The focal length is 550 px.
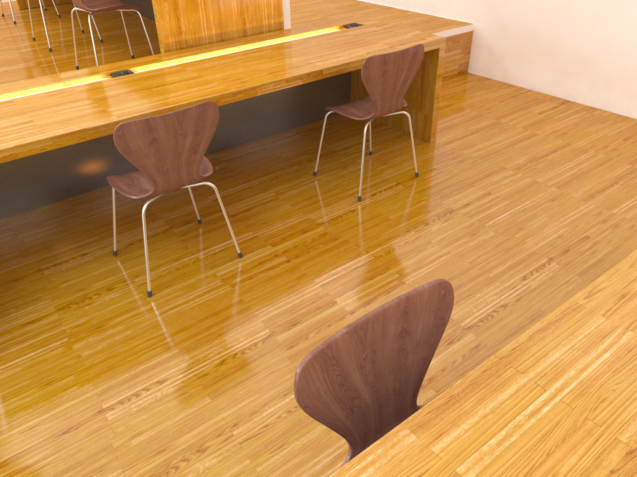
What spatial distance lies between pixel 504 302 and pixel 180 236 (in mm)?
1404

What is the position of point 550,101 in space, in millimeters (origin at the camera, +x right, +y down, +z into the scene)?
(1624, -959, 3856)

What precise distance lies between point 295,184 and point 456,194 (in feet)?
2.72

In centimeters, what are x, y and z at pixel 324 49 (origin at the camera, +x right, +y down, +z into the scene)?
(3, -97, 283)

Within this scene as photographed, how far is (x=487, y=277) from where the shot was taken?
219cm

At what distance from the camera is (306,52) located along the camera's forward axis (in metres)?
2.79

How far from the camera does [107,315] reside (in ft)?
6.72

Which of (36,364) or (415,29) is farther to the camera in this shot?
(415,29)

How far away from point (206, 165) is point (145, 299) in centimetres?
57

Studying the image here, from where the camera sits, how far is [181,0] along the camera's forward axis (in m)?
2.79

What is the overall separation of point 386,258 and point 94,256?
49.2 inches

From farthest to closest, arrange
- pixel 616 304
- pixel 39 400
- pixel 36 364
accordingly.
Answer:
pixel 36 364, pixel 39 400, pixel 616 304

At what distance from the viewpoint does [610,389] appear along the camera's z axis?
945 mm

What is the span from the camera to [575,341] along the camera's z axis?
3.42 feet

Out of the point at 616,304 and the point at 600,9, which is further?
the point at 600,9

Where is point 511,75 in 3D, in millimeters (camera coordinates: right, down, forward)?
(1454, -1233, 4166)

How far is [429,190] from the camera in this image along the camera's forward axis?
111 inches

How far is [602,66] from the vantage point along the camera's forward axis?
3.61 meters

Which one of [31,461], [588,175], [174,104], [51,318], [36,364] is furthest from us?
[588,175]

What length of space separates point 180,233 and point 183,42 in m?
1.08

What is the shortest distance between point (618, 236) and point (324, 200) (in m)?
1.34

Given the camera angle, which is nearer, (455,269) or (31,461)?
(31,461)

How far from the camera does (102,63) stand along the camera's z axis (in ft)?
11.5
